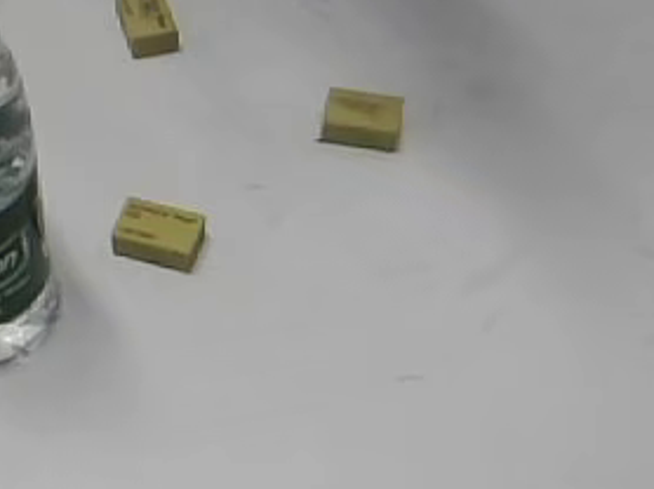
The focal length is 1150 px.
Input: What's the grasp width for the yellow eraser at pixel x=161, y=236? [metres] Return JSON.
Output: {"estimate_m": 0.033}
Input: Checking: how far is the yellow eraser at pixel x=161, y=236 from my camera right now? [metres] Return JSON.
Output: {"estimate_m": 0.436}
